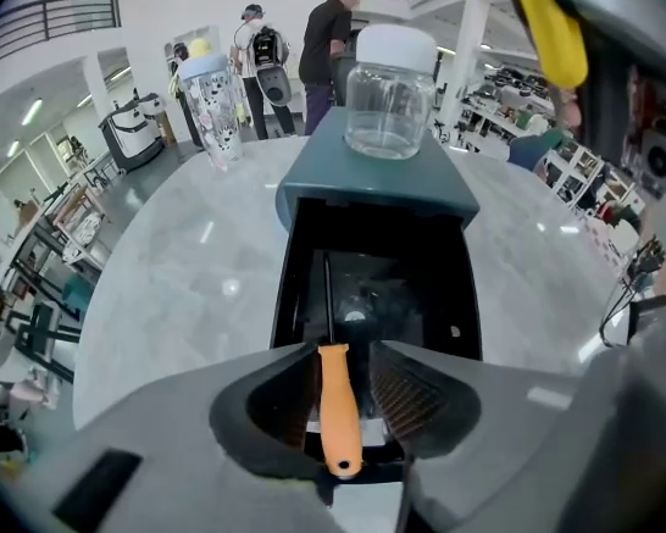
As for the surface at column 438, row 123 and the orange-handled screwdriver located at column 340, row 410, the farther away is the surface at column 438, row 123.
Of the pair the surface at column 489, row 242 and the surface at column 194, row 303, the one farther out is the surface at column 489, row 242.
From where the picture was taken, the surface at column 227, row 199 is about 27 cm away.
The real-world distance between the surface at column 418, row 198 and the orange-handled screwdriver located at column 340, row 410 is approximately 16 cm.
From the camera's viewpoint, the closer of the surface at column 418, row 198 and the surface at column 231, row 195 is the surface at column 418, row 198.
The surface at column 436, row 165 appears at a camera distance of 14 cm.
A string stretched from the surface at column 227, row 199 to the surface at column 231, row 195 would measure 1 cm.
